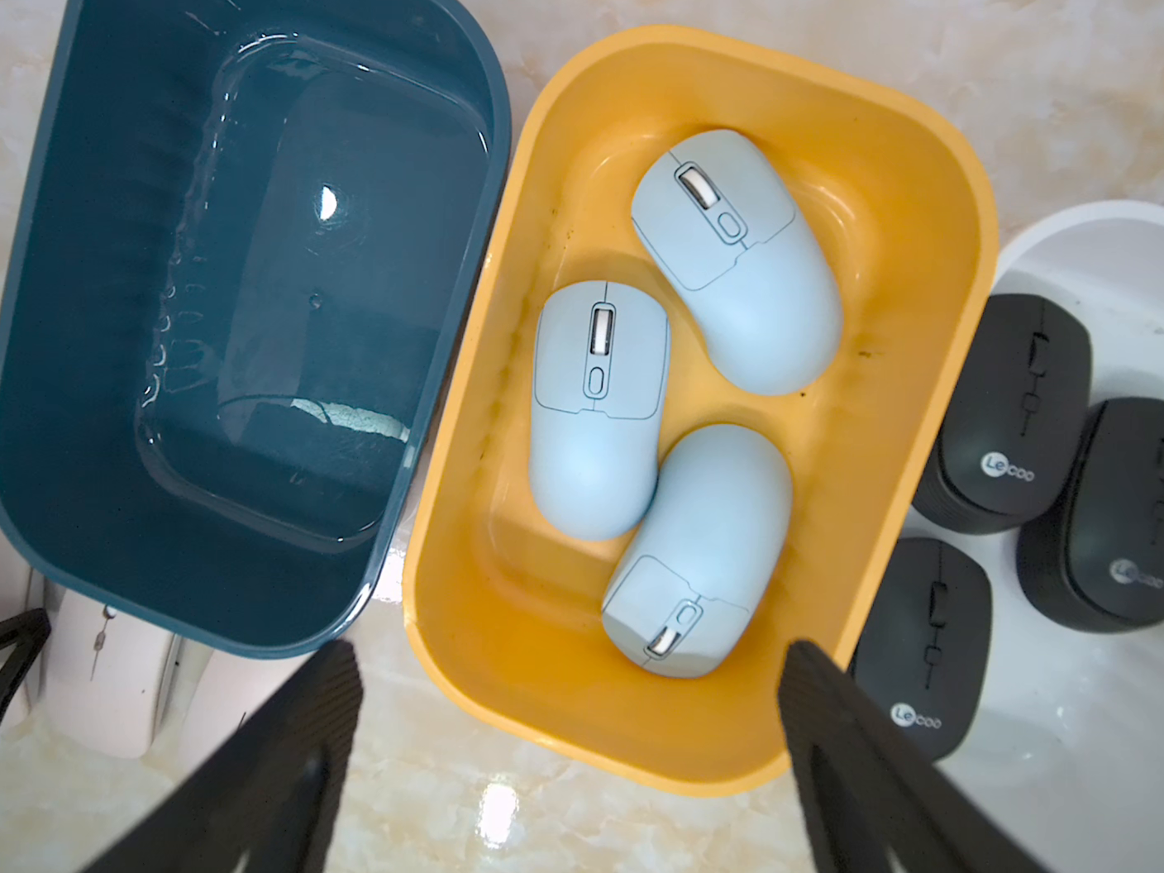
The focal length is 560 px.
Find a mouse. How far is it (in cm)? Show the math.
Position in the image: (717, 217)
Opposite edges: (674, 146), (812, 381)
Apparent span = √((812 − 674)² + (381 − 146)²) = 273 px
Real span ≈ 10.7 cm
Distance from the camera = focal length × real span ÷ apparent span = 560 × 10.7 ÷ 273 = 21.9 cm
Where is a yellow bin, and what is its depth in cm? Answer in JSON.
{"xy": [877, 165], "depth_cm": 21.0}
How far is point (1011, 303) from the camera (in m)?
0.230
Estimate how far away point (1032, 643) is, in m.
0.258
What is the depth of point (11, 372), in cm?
20.0
